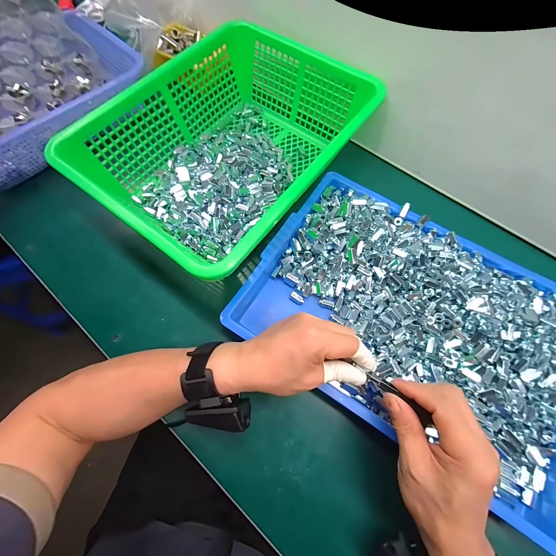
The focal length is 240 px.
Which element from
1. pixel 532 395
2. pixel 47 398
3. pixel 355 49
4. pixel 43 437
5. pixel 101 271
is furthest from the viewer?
pixel 355 49

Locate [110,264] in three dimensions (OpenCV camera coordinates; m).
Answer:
(-0.261, -0.021, 0.379)

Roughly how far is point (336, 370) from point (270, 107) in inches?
19.78

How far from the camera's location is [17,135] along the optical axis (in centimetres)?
36.8

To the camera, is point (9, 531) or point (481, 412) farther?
point (481, 412)

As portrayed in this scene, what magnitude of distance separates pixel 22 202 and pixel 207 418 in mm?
492

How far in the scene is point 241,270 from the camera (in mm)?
384

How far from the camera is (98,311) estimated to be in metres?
0.351

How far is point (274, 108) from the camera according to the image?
48.4 cm

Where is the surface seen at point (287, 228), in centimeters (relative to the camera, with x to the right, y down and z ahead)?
(1.4, -7.2, 35.2)

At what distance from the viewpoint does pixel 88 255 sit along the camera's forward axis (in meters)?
0.385

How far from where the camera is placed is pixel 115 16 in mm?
463

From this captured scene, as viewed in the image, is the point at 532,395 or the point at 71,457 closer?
the point at 71,457

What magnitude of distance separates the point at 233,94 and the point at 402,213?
39.6cm

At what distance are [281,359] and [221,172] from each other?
12.79 inches

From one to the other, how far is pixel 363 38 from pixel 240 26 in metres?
0.418

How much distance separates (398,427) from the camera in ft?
0.759

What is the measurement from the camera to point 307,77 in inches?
16.14

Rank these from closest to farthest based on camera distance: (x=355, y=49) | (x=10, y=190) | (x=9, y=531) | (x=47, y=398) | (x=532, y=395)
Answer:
(x=9, y=531) < (x=47, y=398) < (x=532, y=395) < (x=10, y=190) < (x=355, y=49)

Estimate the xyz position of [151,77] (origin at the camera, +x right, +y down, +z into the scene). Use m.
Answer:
(-0.188, -0.296, 0.360)

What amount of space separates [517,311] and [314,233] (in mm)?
279

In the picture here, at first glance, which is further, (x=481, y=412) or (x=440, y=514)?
(x=481, y=412)

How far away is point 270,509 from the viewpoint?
27.2cm
